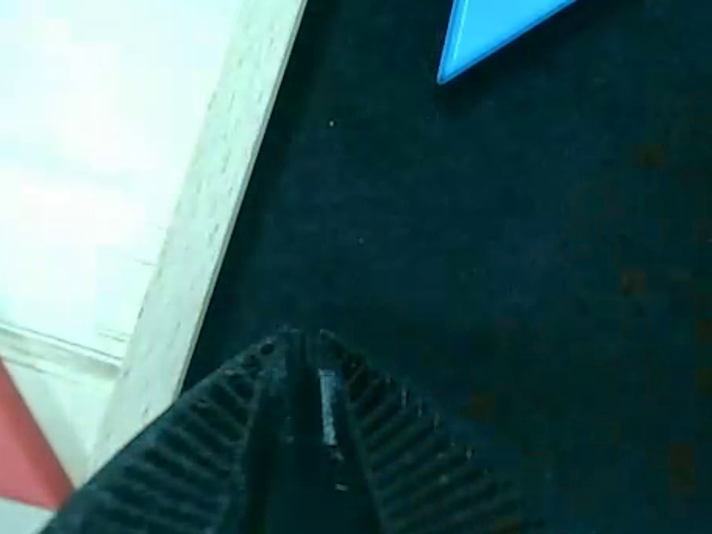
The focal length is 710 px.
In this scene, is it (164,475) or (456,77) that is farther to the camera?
(456,77)

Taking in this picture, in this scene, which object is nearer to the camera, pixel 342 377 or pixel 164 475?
pixel 164 475

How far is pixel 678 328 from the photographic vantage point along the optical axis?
0.460 feet

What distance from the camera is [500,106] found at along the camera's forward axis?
0.14 meters

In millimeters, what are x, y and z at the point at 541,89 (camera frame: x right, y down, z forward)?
(36, -34, 136)

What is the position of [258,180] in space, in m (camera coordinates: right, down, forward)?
(-0.018, -0.016, 0.132)

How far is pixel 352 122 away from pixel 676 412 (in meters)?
0.09

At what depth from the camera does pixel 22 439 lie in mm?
132

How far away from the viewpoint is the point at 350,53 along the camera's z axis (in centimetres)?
13.3

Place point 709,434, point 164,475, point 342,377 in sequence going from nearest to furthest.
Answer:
point 164,475 < point 342,377 < point 709,434

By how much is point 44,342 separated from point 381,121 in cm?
7.4

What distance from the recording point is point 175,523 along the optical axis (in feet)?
0.29

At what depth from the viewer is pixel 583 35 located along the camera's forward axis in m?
0.14

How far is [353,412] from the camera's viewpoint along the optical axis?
0.357 feet

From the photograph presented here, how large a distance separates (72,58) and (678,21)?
0.12m

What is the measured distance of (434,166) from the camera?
0.14 m

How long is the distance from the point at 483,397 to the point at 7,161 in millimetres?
99

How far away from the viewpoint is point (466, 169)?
13.5cm

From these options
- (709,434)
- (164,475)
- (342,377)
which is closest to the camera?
(164,475)

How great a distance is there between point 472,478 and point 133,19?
0.10m

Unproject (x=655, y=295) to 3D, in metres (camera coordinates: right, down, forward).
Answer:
(0.059, 0.006, 0.140)

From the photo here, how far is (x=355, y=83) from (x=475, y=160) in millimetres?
27

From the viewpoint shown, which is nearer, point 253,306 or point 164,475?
point 164,475
